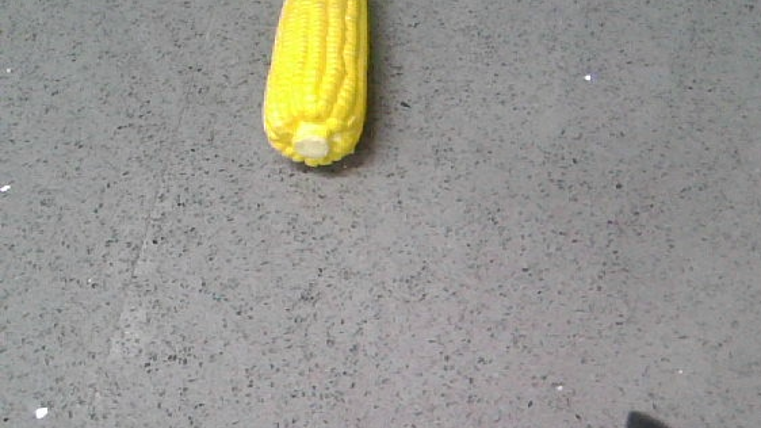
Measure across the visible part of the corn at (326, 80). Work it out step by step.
Physical size ≈ 4.9 cm
Edge pixels: (267, 79), (365, 82)
Size in the image = √((365 - 267)² + (82 - 79)²) = 98 px
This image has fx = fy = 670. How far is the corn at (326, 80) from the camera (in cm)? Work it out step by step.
Depth = focal length × physical size / size in the image = 670 × 4.9 / 98 = 33.5 cm
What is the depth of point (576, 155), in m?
0.355
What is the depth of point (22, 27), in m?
0.406
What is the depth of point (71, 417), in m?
0.281
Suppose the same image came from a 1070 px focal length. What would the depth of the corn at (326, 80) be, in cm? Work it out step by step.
Depth = focal length × physical size / size in the image = 1070 × 4.9 / 98 = 53.5 cm
